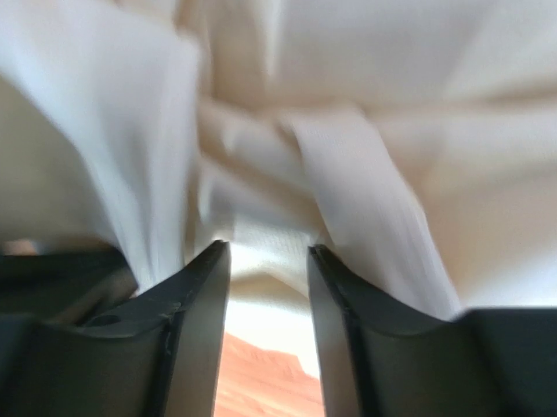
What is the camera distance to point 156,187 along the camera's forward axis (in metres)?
0.126

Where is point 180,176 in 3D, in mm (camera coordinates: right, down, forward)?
(-33, -11, 125)

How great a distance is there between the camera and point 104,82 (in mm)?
115

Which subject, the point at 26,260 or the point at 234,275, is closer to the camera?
the point at 26,260

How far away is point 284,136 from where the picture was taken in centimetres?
11.9

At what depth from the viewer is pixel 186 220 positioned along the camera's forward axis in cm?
13.6

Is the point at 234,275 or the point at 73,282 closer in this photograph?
the point at 73,282

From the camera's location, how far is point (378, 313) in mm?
80

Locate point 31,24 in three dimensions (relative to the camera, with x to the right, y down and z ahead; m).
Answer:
(-0.075, -0.056, 0.110)

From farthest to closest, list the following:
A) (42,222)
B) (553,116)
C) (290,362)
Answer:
(290,362), (42,222), (553,116)

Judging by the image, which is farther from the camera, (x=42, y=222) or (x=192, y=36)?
(x=42, y=222)

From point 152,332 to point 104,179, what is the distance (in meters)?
0.090

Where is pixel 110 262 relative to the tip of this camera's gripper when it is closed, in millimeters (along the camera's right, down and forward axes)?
(-65, 6, 4)

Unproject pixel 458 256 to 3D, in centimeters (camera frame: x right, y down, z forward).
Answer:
(6.4, 1.7, 13.5)

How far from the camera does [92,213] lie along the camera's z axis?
0.150m

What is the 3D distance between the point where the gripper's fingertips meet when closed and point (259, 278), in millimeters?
16

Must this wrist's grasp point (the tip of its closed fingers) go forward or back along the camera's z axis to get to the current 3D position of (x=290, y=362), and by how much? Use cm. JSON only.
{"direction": "forward", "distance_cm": 9.3}

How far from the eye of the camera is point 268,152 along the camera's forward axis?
12.0 cm

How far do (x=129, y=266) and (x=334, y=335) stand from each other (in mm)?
107

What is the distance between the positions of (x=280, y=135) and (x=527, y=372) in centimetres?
9.7

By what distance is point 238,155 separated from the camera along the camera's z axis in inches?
4.84

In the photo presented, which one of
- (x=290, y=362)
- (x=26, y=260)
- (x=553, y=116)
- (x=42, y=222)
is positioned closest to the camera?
(x=553, y=116)

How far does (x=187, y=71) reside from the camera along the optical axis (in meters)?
0.115

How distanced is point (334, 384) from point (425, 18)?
0.312 feet

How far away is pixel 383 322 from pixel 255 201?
0.067 meters

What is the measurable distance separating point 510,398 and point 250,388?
0.946 ft

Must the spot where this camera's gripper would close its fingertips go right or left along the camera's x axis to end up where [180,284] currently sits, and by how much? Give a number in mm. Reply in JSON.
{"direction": "left", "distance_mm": 22}
